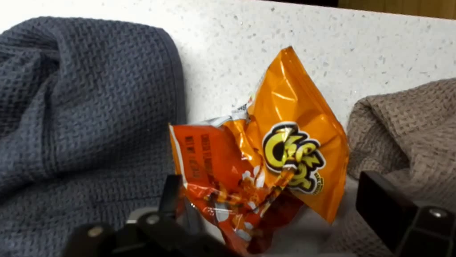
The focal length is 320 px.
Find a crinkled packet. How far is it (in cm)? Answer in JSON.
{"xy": [261, 157], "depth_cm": 20.3}
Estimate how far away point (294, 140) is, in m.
0.184
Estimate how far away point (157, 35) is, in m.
0.209
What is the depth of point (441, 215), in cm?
10.9
